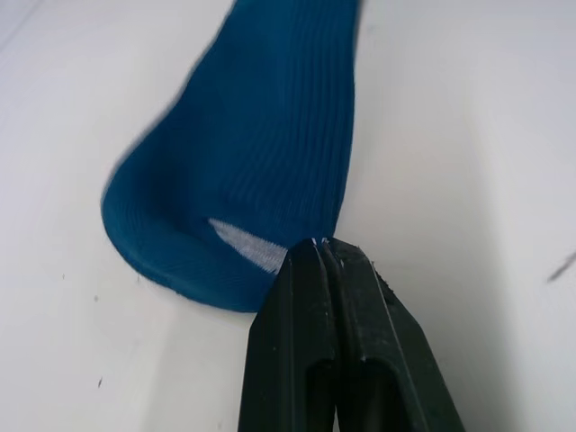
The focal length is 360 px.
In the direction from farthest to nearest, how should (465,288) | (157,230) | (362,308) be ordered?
(157,230)
(465,288)
(362,308)

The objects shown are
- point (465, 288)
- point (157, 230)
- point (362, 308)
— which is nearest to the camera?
point (362, 308)

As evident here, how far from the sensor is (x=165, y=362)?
0.342 feet

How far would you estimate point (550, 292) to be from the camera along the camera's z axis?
0.083 metres

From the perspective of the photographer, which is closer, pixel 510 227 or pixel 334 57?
pixel 510 227

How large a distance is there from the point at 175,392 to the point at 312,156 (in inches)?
3.16

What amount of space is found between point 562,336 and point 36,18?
41.9 cm

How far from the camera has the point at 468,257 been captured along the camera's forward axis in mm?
93

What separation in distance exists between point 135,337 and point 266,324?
0.067 meters

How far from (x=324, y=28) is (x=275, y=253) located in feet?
0.302

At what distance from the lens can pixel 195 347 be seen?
0.337 ft

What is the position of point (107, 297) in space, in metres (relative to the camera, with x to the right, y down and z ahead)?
(-0.061, 0.030, 0.121)

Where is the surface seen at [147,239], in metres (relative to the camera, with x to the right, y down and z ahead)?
(-0.044, 0.009, 0.112)

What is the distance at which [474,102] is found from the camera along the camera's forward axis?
0.115 m

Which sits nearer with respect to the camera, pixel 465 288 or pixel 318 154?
pixel 465 288

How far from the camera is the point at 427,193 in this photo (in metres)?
0.104

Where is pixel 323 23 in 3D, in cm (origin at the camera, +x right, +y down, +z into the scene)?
(1.5, -7.4, 14.1)

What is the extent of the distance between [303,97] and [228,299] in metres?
0.072

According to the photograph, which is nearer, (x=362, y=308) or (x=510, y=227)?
(x=362, y=308)

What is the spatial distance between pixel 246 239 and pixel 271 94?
5.6cm

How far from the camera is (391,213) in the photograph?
0.339ft

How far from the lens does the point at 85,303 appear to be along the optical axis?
0.124 metres

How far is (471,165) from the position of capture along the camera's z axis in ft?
0.345
